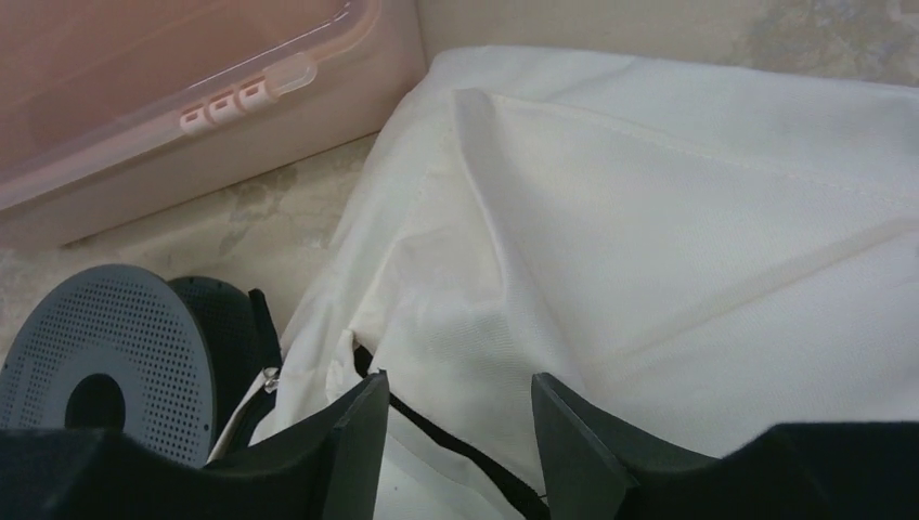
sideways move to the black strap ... Right: 0.02 m.
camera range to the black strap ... 0.16 m.
